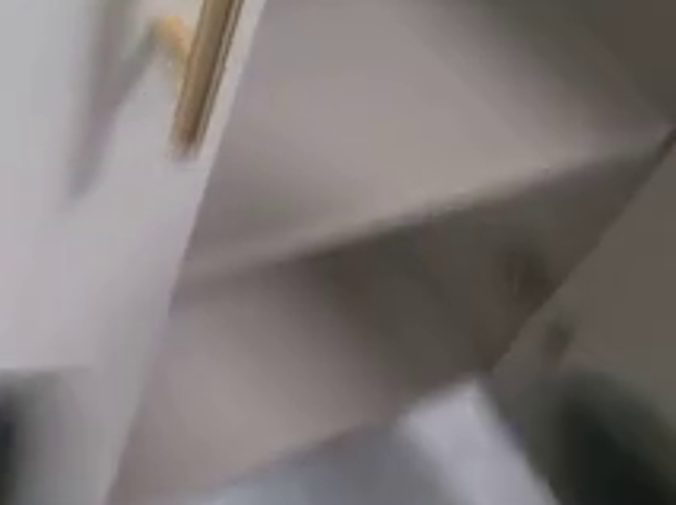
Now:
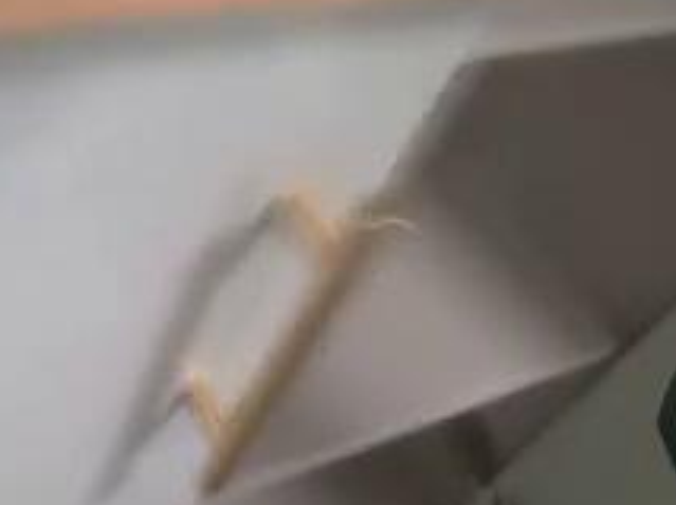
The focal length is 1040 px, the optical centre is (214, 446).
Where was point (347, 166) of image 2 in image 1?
out of view
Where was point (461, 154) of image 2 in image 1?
out of view
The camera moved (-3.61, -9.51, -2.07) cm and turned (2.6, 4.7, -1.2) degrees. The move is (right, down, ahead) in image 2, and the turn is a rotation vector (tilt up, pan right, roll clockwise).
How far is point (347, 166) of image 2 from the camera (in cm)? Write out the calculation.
Same point in image 1: out of view, so can't triangulate
Estimated depth ≈ 24.1 cm
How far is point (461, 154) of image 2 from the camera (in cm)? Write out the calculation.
Same point in image 1: out of view, so can't triangulate
Estimated depth ≈ 77.2 cm
